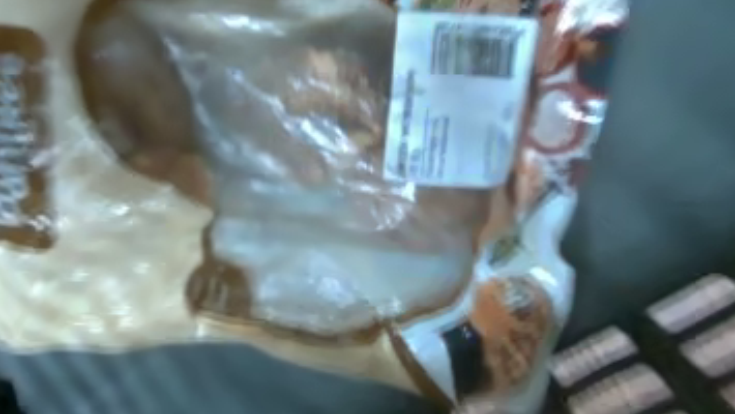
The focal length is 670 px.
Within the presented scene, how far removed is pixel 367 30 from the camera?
20.9 centimetres

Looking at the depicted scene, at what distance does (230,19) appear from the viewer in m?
0.216

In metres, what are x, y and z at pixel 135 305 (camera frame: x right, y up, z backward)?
(-0.078, -0.033, -0.227)

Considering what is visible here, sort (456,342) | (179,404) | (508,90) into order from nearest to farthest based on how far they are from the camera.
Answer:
(508,90) < (456,342) < (179,404)

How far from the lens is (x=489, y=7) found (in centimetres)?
20.0

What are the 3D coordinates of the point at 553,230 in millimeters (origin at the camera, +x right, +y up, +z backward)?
(58, -7, -211)

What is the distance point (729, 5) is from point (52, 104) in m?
0.216

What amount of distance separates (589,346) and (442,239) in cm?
5.9

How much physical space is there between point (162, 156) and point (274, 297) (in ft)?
0.195

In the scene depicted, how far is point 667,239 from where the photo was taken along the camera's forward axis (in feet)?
0.741

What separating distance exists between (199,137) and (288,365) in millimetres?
87

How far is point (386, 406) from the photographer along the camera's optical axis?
0.792 ft

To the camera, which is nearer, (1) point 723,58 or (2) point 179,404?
(1) point 723,58

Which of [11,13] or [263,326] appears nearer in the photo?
[11,13]

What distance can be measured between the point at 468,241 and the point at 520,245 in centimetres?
1.6

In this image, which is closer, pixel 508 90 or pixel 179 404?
pixel 508 90

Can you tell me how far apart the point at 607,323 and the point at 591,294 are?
11 mm

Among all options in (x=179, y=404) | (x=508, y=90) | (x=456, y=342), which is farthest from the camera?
(x=179, y=404)

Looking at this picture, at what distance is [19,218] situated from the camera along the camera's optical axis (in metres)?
0.215

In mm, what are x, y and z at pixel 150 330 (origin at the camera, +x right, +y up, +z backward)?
(-75, -42, -233)

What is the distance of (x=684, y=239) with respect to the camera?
0.739 feet

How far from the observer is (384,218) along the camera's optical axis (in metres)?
0.219

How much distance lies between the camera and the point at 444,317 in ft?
0.732
